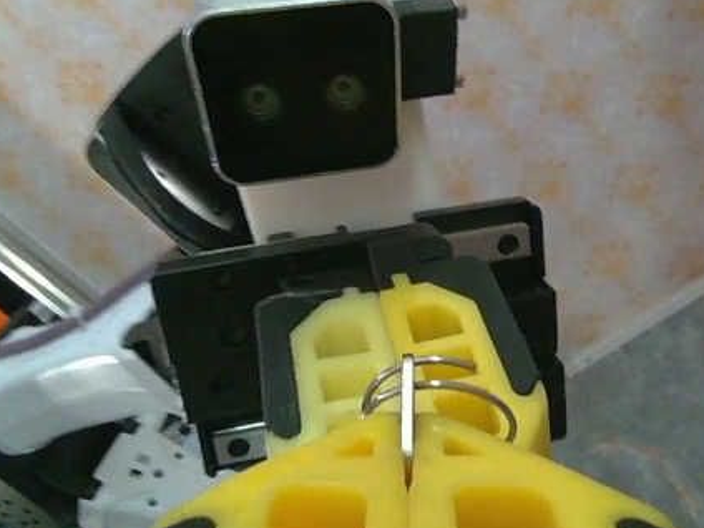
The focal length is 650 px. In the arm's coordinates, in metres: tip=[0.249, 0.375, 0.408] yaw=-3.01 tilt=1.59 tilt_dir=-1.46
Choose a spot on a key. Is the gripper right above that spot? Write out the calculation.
Key: at (404, 412)
Going straight down, the gripper lands: below the picture
Offset right in the picture: about 0.005 m
Offset up in the picture: about -0.004 m
Picture right, in the arm's axes = (cos(yaw), sin(yaw)) = (cos(-3.01), sin(-3.01)) = (-0.991, -0.131)
Picture up, in the arm's axes = (-sin(yaw), cos(yaw)) = (0.131, -0.991)
Move = offset right * picture right + offset up * picture up = 0.005 * (-0.991, -0.131) + (-0.004) * (0.131, -0.991) = (-0.005, 0.003) m
New position = tip + move = (0.249, 0.375) + (-0.005, 0.003) = (0.244, 0.378) m
Length of the move = sqrt((-0.005)^2 + 0.003^2) = 0.006 m
Lined up (within 0.02 m)? 0.006 < 0.02, so yes
